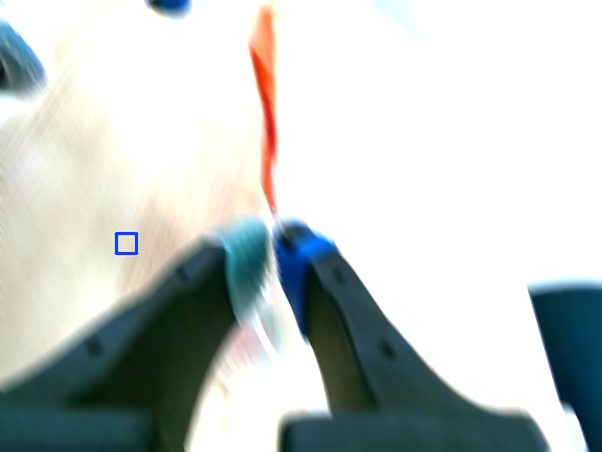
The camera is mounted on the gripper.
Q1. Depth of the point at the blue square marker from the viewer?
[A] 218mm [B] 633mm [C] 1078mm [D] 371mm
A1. [A] 218mm

